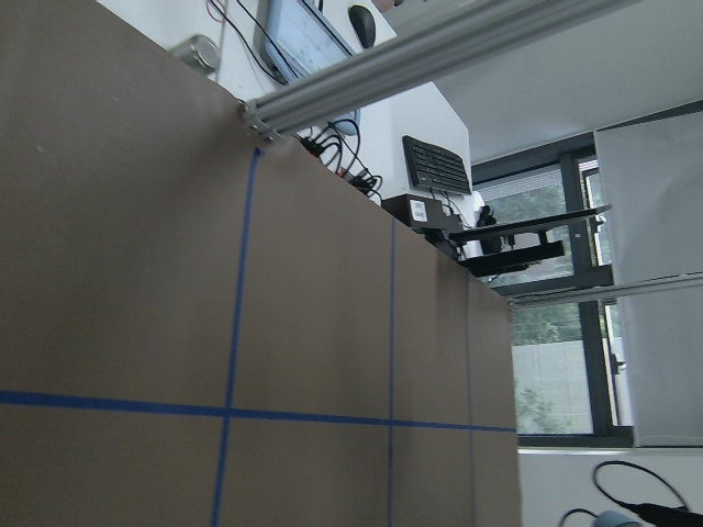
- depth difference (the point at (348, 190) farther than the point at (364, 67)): 27.5 cm
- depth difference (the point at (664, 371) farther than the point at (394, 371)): 209.0 cm
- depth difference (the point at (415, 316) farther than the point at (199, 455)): 48.7 cm
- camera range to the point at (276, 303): 67.7 cm
